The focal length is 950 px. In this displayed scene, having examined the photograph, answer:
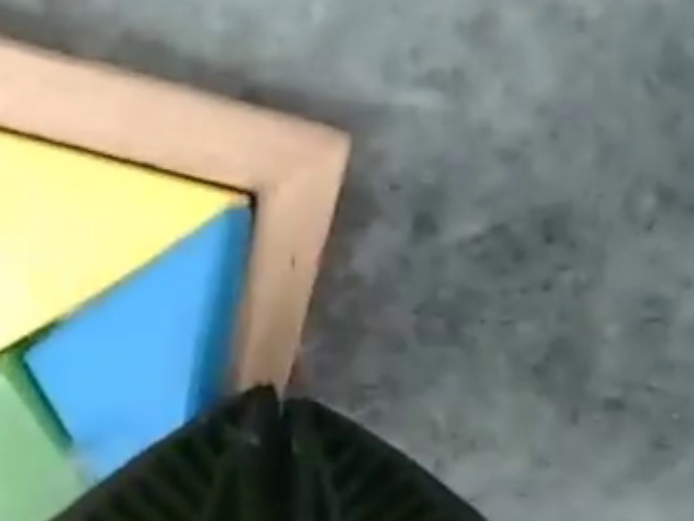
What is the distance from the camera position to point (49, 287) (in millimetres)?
119

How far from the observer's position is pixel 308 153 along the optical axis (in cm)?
11.6

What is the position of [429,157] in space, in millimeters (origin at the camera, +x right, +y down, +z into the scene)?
(11, -13, 124)

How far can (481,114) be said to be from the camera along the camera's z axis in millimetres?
122

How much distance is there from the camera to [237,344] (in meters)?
0.125

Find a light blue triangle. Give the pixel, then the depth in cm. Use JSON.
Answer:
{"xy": [149, 331], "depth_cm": 12.1}

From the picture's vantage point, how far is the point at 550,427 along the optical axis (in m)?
0.133

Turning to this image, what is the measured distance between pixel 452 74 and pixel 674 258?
1.50 inches

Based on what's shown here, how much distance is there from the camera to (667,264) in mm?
127

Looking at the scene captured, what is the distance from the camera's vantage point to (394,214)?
0.414 ft

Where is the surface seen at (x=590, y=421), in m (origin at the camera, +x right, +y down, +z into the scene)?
(0.034, 0.022, 0.133)

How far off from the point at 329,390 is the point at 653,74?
2.34 inches

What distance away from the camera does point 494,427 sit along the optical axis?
0.133 m

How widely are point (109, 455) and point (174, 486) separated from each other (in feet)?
0.082
